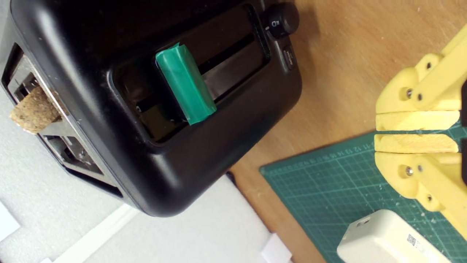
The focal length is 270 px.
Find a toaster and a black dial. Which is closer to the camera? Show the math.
Toaster: at (91, 91), depth ≈ 19.6 cm
Black dial: at (281, 19), depth ≈ 30.3 cm
Compare the depths: 19.6 < 30.3
Closer: toaster
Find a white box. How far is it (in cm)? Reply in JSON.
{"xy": [386, 239], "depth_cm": 39.9}
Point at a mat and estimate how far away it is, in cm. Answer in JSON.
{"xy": [328, 175], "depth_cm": 47.6}
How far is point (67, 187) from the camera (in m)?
0.568
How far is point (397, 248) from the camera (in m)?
0.394
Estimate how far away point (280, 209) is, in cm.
62.9
